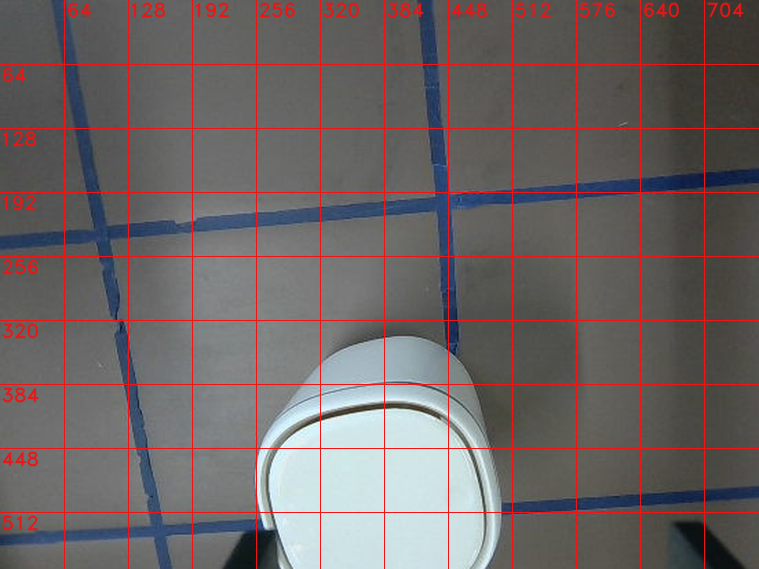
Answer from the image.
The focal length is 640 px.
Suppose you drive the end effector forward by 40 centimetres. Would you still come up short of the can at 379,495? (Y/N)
N
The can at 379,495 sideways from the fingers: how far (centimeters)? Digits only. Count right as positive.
-3.5
